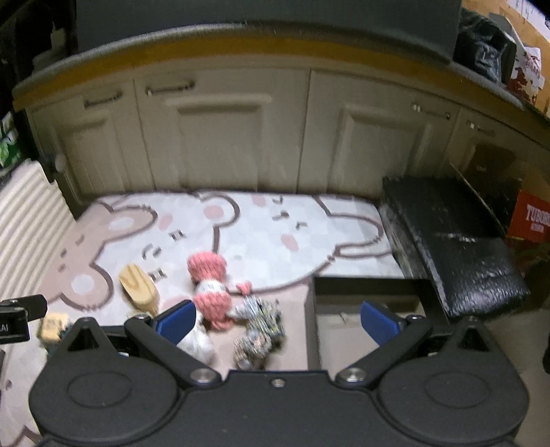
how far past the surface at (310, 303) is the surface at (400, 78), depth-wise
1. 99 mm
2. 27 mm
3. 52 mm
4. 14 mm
3
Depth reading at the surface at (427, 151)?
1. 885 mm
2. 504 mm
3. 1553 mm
2
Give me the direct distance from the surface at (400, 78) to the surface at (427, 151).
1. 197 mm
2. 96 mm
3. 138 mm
1
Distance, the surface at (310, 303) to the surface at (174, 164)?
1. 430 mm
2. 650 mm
1
